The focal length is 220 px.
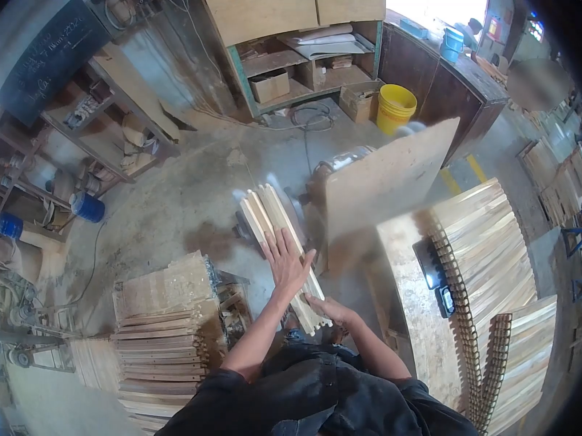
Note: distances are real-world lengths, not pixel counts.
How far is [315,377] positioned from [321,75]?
2.13 m

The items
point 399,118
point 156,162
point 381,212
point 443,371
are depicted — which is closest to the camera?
point 443,371

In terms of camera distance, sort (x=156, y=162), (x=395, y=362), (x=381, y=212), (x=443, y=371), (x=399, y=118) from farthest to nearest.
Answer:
(x=156, y=162)
(x=399, y=118)
(x=381, y=212)
(x=443, y=371)
(x=395, y=362)

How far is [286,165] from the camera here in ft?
5.89

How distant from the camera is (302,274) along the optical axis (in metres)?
0.55

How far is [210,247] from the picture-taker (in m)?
1.58

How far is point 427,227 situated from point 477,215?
0.22 metres

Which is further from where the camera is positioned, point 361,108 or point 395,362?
point 361,108

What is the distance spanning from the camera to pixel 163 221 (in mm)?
1754

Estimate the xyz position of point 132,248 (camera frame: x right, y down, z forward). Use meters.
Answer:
(-1.472, 0.271, 1.702)

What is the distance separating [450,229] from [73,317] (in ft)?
11.48

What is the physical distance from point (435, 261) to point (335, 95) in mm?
1977

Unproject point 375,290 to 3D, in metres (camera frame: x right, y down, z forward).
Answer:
(0.496, 0.410, 1.181)

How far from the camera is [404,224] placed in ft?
2.19

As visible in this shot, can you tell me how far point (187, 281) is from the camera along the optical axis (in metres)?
0.78

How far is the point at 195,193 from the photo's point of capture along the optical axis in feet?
5.88

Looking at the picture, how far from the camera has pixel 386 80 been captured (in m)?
1.74

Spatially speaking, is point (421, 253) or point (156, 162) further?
point (156, 162)

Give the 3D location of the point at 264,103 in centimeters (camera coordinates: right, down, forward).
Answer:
(-20.3, -99.4, 174.4)

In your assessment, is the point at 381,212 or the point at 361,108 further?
the point at 361,108

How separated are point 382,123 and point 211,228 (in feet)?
5.61

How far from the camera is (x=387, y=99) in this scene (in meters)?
1.59

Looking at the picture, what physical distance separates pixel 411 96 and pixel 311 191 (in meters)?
1.57
